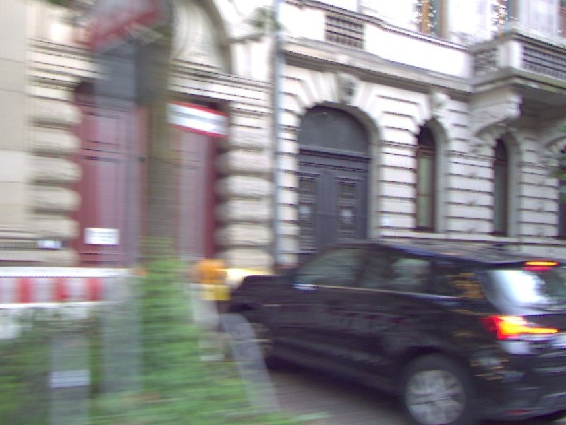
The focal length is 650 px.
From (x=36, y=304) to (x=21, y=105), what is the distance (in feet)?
11.5

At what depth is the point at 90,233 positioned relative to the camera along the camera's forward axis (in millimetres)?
9846

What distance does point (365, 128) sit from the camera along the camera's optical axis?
13.6m

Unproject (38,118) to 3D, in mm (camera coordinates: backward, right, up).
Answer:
(-8892, -3458, 1301)

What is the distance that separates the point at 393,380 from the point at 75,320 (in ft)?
10.4

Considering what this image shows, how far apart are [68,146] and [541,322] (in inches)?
263

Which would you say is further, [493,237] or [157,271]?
[493,237]

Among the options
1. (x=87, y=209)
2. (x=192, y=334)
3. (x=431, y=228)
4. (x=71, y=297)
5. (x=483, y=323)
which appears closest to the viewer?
(x=192, y=334)

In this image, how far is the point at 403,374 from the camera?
5920 mm

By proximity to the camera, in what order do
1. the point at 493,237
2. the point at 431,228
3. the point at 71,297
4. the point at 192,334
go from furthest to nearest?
the point at 493,237, the point at 431,228, the point at 71,297, the point at 192,334

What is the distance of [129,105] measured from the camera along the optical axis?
3395mm

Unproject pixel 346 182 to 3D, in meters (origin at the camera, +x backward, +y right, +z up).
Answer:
(-13.50, 1.23, 0.56)

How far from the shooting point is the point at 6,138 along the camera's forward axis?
28.0ft

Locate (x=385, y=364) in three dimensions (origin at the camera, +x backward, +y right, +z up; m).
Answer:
(-6.18, 0.93, -1.36)

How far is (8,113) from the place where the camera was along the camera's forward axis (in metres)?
8.56

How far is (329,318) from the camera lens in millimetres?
8973

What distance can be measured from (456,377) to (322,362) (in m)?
1.56

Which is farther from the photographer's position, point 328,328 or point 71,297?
point 328,328

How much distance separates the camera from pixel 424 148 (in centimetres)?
1515

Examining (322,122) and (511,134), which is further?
(511,134)

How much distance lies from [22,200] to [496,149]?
38.7 ft

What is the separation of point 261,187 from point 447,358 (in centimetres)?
631

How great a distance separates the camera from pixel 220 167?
36.3ft
